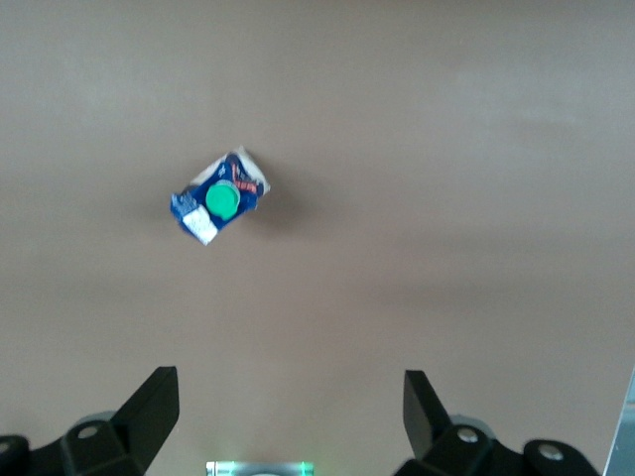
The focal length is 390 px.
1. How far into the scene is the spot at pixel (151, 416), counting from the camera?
Roughly 0.124 m.
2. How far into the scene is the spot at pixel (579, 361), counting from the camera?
Roughly 0.679 m.
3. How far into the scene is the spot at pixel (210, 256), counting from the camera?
Roughly 0.604 m.
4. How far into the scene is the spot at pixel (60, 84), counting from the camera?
Roughly 0.536 m.
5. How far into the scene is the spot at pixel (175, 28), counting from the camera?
Roughly 0.525 m.
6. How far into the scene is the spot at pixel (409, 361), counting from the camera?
Roughly 0.664 m.
